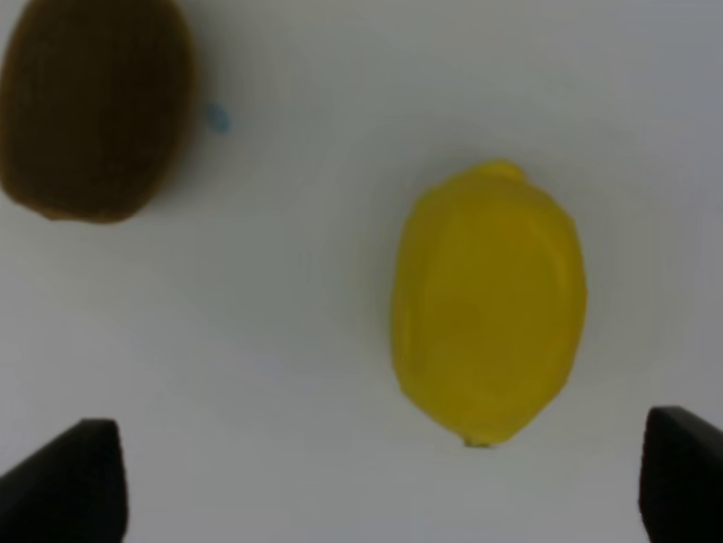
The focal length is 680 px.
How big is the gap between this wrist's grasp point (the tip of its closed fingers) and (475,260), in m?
0.091

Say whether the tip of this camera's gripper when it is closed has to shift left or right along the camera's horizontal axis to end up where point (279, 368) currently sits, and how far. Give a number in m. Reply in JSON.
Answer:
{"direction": "left", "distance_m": 0.034}

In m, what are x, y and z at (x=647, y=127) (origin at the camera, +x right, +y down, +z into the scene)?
(0.106, -0.055, 0.253)

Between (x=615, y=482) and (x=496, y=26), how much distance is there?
0.571ft

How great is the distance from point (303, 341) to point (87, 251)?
3.18 inches

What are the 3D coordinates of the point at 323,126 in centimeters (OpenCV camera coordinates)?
(-1.3, -5.4, 24.3)

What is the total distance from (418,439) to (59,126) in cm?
15.9

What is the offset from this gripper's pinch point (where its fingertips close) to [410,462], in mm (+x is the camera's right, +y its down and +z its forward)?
(14, 37, 132)

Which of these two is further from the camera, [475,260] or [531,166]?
[531,166]

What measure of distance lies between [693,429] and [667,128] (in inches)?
7.02

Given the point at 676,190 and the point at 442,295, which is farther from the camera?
the point at 676,190

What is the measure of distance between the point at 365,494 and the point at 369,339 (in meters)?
0.057

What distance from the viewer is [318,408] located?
24.7 centimetres

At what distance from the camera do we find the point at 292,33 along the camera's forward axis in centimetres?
24.1

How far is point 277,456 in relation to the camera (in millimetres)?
247

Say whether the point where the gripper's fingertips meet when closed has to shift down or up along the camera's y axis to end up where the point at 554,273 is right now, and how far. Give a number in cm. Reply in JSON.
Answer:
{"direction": "up", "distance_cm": 3.2}

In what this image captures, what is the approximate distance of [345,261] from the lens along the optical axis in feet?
0.805

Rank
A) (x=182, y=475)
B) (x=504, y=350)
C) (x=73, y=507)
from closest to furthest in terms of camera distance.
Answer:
(x=73, y=507), (x=504, y=350), (x=182, y=475)

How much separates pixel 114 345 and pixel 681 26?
0.235 metres

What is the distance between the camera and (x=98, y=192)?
0.204 m

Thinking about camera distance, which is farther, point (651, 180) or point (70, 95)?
point (651, 180)

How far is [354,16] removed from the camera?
0.794 feet

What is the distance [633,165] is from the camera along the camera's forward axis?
0.253 meters

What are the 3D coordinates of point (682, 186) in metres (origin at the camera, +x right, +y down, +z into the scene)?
(0.120, -0.034, 0.255)

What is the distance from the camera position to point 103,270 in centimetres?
23.8

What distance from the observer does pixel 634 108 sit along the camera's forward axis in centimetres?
25.2

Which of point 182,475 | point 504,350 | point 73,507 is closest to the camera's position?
point 73,507
